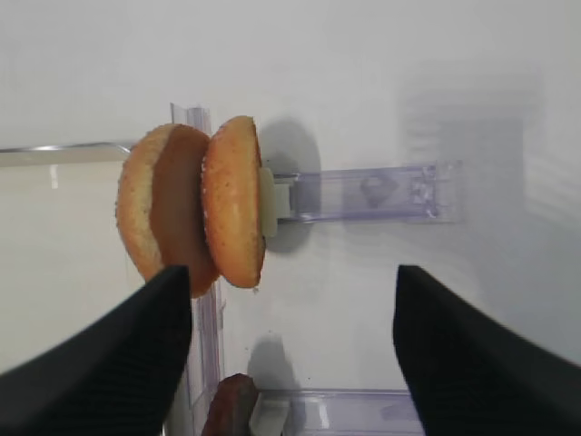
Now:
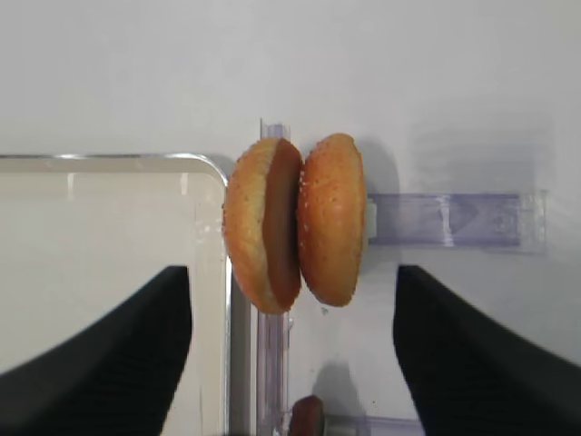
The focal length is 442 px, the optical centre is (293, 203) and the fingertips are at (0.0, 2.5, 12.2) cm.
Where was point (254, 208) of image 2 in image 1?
[140, 198]
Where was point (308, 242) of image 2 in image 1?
[208, 228]
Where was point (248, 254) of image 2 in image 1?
[138, 245]
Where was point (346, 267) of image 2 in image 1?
[244, 250]
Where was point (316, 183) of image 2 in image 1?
[211, 168]
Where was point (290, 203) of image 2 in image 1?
[193, 190]
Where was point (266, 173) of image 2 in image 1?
[154, 163]
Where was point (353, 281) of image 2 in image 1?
[255, 263]
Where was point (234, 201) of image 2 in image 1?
[122, 192]
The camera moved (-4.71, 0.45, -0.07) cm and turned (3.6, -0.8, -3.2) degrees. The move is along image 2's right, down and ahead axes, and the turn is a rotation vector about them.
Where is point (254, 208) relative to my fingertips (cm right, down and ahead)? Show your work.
In image 1: (140, 198)
Lens distortion: small
With the camera's turn undone = (140, 198) rotated by (-3.6, 0.8, 3.2) degrees = (147, 217)
Shift in x = 147 - 254 = -107 px
Pixels from centre = 147 - 293 = -146 px
Depth = (focal length · move right - pixels from centre · move ahead) / shift = (442 · (-4.71) - (-146) · (-0.07)) / (-107) = (-2081.82 - 10.22) / (-107) = -2092.04 / (-107) = 19.6 cm
Right of the camera = (x - centre x) · depth / focal length = (254 - 293) · 19.6 / 442 = -1.7 cm
Down from the camera = (y - centre y) · depth / focal length = (208 - 203) · 19.6 / 442 = 0.2 cm
From the fingertips = (right, down, depth) - fingertips = (-1.7, 0.2, 19.6) - (0.0, 2.5, 12.2) = (-1.7, -2.3, 7.4) cm
Between the fingers? no
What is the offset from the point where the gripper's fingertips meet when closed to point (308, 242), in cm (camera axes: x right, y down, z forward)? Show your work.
In image 1: (208, 228)
Lens distortion: small
With the camera's turn undone = (208, 228) rotated by (-3.6, 0.8, 3.2) degrees = (212, 251)
Shift in x = 212 - 308 = -96 px
Pixels from centre = 212 - 293 = -81 px
Depth = (focal length · move right - pixels from centre · move ahead) / shift = (442 · (-4.71) - (-81) · (-0.07)) / (-96) = (-2081.82 - 5.67) / (-96) = -2087.49 / (-96) = 21.7 cm
Right of the camera = (x - centre x) · depth / focal length = (308 - 293) · 21.7 / 442 = 0.7 cm
Down from the camera = (y - centre y) · depth / focal length = (242 - 203) · 21.7 / 442 = 1.9 cm
From the fingertips = (right, down, depth) - fingertips = (0.7, 1.9, 21.7) - (0.0, 2.5, 12.2) = (0.7, -0.6, 9.5) cm
Between the fingers? no
